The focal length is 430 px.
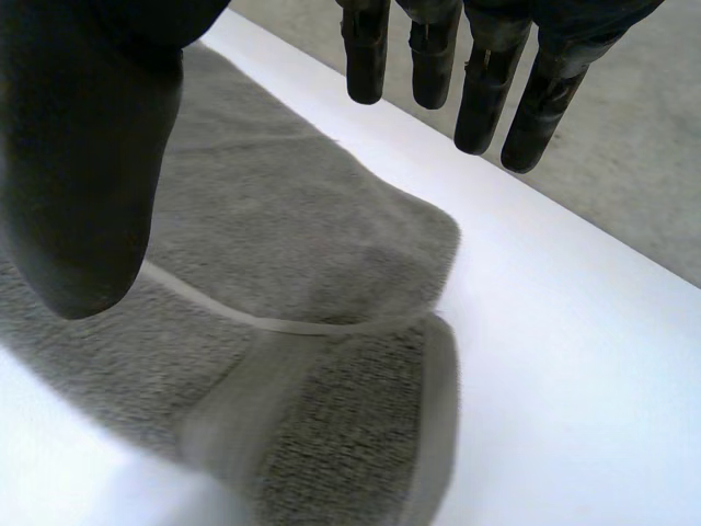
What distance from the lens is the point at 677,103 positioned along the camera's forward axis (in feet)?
1.679

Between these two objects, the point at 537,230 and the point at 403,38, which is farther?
the point at 403,38

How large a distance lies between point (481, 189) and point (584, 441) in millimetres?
326

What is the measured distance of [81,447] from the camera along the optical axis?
0.312 metres

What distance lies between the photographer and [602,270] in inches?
20.57

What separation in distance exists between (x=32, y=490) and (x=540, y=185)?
65.7cm

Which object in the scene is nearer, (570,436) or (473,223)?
(570,436)

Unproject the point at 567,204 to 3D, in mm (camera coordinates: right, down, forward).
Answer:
(318, -79, 616)

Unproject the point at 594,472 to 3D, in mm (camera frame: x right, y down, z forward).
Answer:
(209, 180, 361)

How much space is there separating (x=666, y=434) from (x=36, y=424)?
0.534 metres

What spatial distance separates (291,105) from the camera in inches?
24.66

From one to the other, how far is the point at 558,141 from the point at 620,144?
2.96 inches

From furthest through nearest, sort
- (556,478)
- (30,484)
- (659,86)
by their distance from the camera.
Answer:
1. (659,86)
2. (556,478)
3. (30,484)

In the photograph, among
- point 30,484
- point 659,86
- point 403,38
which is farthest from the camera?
point 403,38

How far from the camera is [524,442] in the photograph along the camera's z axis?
36.7cm

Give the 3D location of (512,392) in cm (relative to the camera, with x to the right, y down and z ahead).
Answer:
(15.2, 12.3, 39.5)

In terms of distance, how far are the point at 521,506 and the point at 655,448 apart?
0.153 metres

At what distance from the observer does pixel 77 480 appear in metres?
0.300

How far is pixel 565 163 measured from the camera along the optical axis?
601 mm

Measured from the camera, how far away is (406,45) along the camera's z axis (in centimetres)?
66.5

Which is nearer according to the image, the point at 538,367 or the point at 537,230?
the point at 538,367

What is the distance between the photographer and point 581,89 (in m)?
0.560

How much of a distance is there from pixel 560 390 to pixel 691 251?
318 millimetres
